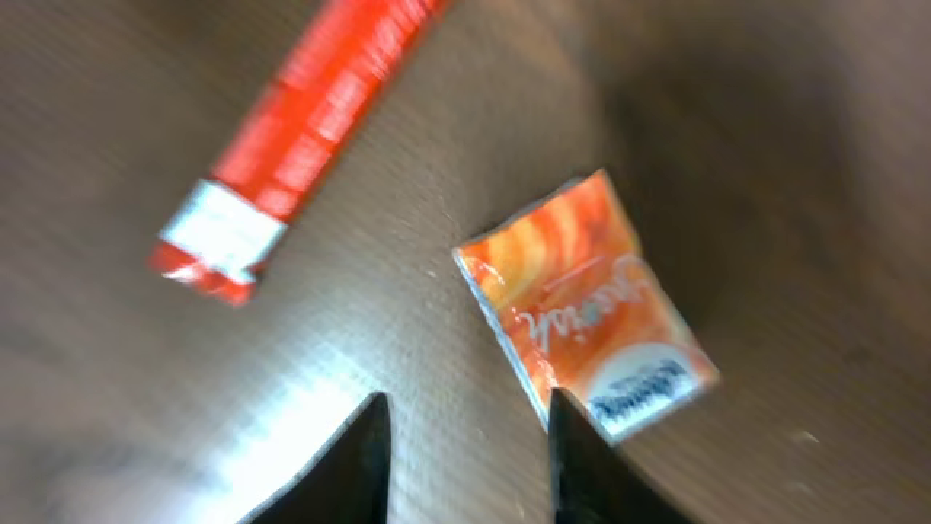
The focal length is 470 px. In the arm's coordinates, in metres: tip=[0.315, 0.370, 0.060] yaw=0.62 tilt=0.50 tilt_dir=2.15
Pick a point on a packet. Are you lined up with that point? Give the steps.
Packet: at (592, 334)
Where the gripper would land: (457, 375)
Gap right in the image ≈ 0.037 m
Gap up in the image ≈ 0.018 m
Image right, in the arm's axes = (cos(yaw), sin(yaw)) = (cos(0.62), sin(0.62)) = (0.814, 0.581)
Image up, in the arm's axes = (-sin(yaw), cos(yaw)) = (-0.581, 0.814)
Move = gap right * image right + gap up * image up = 0.037 * (0.814, 0.581) + 0.018 * (-0.581, 0.814) = (0.020, 0.036) m
Goal = tip + move = (0.315, 0.370) + (0.020, 0.036) = (0.335, 0.406) m
Distance to move = sqrt(0.020^2 + 0.036^2) = 0.041 m
Lined up (within 0.02 m)? 0.041 >= 0.02, so no
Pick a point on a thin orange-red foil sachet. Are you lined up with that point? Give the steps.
Thin orange-red foil sachet: at (218, 239)
Where the gripper would land: (457, 375)
Gap right in the image ≈ -0.078 m
Gap up in the image ≈ 0.046 m
Image right, in the arm's axes = (cos(yaw), sin(yaw)) = (cos(0.62), sin(0.62)) = (0.814, 0.581)
Image up, in the arm's axes = (-sin(yaw), cos(yaw)) = (-0.581, 0.814)
Move = gap right * image right + gap up * image up = -0.078 * (0.814, 0.581) + 0.046 * (-0.581, 0.814) = (-0.090, -0.008) m
Goal = tip + move = (0.315, 0.370) + (-0.090, -0.008) = (0.225, 0.362) m
Distance to move = sqrt((-0.090)^2 + (-0.008)^2) = 0.090 m
Lined up (within 0.02 m)? 0.090 >= 0.02, so no
